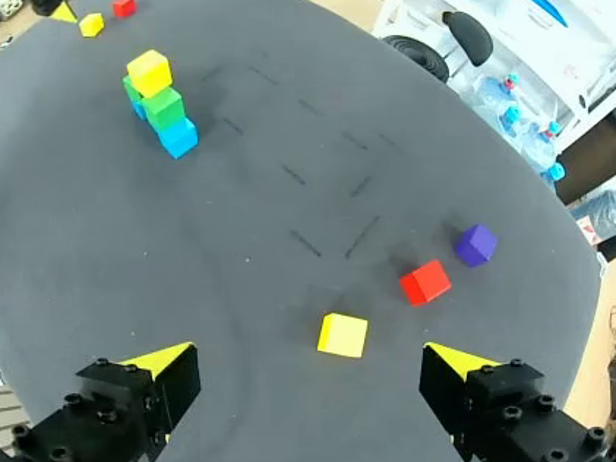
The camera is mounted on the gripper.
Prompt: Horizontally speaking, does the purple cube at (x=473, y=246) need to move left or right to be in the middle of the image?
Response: Left.

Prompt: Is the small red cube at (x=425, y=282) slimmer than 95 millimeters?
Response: Yes.

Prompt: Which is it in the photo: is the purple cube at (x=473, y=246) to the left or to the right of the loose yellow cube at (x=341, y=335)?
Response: Right.

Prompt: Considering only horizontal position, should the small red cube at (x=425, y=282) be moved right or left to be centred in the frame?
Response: Left.

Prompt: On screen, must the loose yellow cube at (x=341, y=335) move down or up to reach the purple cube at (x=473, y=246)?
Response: Up.

